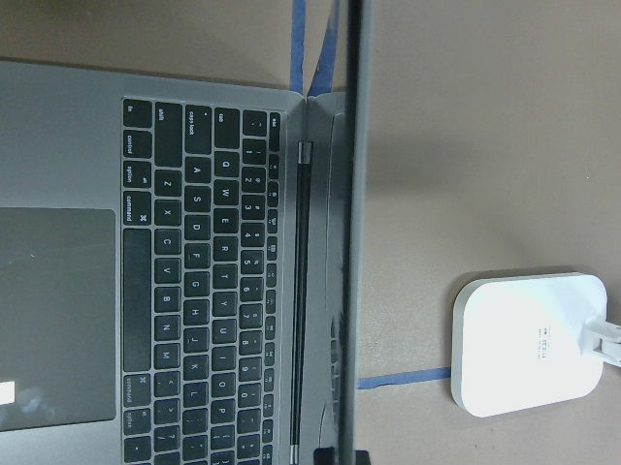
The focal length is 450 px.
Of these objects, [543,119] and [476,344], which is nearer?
[476,344]

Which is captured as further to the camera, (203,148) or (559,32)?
(559,32)

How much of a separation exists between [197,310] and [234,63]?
0.559 ft

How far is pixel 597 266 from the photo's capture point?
0.450m

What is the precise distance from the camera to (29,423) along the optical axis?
0.901 feet

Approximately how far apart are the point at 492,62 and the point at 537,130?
76 millimetres

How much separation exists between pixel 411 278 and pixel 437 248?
0.112 feet

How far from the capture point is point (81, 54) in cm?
27.4

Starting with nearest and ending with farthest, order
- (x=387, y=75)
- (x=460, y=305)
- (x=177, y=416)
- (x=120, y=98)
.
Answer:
(x=120, y=98) → (x=177, y=416) → (x=387, y=75) → (x=460, y=305)

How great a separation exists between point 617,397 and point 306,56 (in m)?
0.473

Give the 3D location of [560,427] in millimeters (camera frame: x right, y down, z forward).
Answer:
(249, 193, 449)

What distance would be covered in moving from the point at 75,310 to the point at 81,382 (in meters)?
0.046

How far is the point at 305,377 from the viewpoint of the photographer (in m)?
0.332

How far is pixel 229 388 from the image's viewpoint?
31.8 cm

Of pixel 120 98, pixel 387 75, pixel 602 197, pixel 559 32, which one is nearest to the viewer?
pixel 120 98

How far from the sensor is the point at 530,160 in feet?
1.341

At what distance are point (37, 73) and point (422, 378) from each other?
356 mm

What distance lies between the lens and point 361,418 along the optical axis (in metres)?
0.366

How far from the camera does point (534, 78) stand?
1.322 ft

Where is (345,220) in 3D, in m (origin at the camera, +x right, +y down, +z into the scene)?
(0.010, -0.004, 0.123)

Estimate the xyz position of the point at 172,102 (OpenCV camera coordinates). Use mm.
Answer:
(-90, -86, 292)

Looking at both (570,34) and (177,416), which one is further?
(570,34)

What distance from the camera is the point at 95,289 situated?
283 mm
